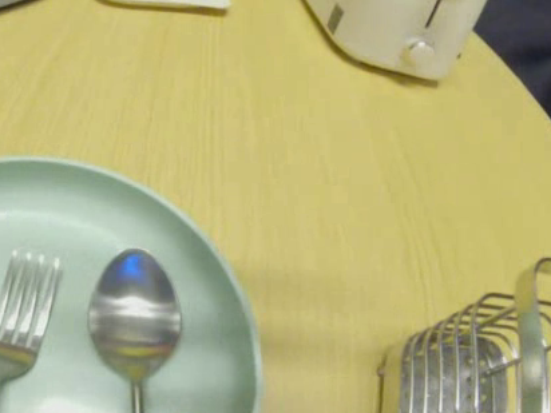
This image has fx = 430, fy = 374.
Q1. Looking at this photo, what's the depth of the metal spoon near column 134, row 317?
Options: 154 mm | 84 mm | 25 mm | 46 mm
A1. 154 mm

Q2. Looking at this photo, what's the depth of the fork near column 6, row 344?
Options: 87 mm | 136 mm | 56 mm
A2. 136 mm

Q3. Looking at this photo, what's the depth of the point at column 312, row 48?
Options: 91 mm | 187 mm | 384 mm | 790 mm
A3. 384 mm

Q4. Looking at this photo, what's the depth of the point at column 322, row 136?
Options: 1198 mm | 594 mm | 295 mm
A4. 295 mm

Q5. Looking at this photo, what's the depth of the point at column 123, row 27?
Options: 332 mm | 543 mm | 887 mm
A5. 332 mm

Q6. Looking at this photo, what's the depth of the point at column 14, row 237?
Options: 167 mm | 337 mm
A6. 167 mm

